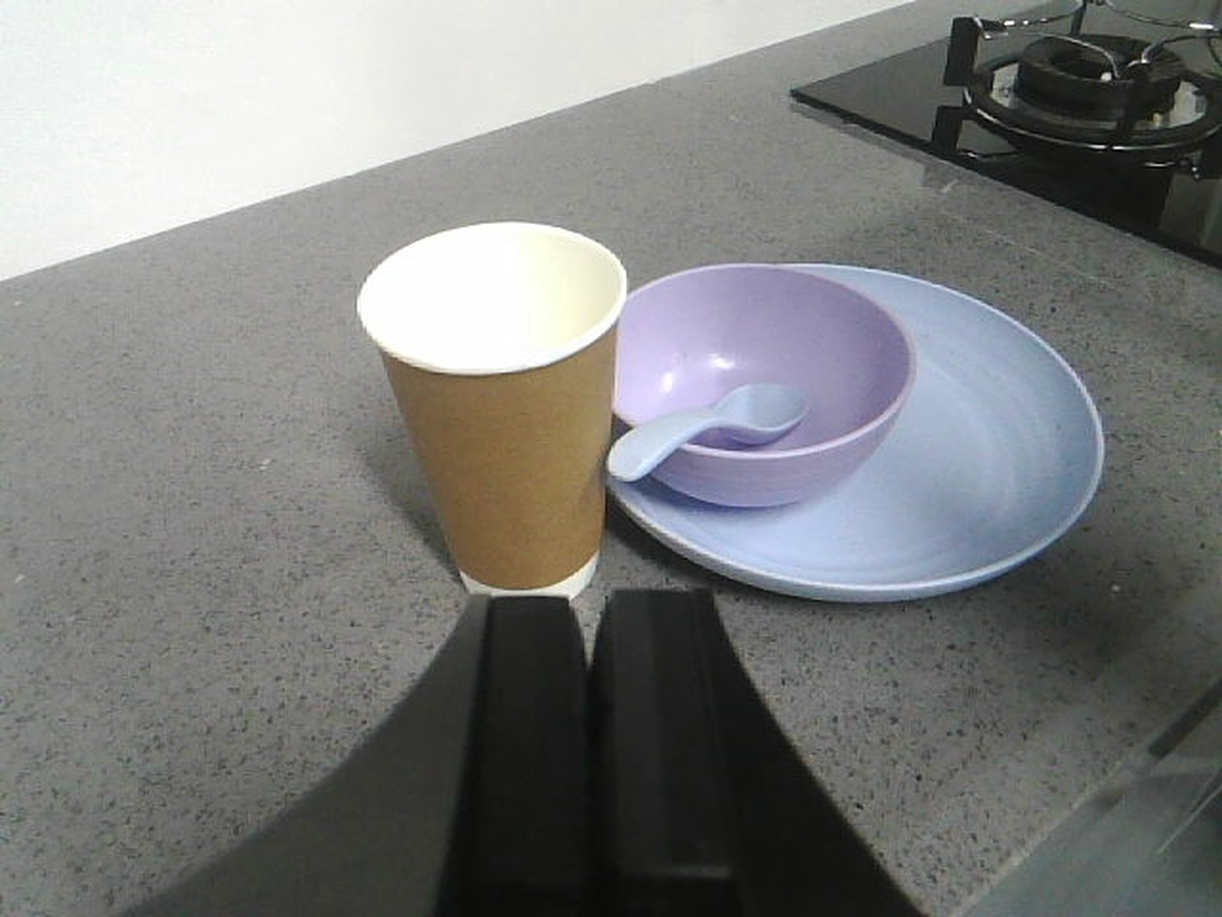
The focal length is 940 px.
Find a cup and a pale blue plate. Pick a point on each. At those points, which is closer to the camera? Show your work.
Cup: at (489, 319), depth ~ 35.2 cm
Pale blue plate: at (986, 469), depth ~ 41.3 cm
Comparison: 35.2 < 41.3
Closer: cup
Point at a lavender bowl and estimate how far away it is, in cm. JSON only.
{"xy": [715, 329], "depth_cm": 45.0}
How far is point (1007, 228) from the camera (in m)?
0.58
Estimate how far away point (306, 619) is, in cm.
37.6
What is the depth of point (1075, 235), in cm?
57.3
